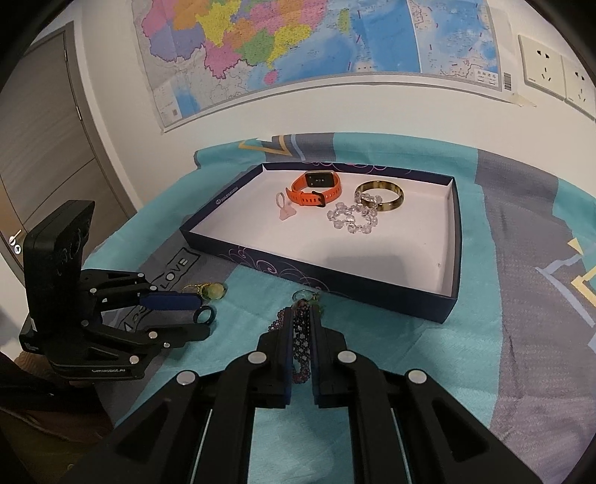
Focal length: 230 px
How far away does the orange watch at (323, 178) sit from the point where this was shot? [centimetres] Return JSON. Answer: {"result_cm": 30.0}
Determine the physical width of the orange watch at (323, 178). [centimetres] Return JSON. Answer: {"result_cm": 7.3}
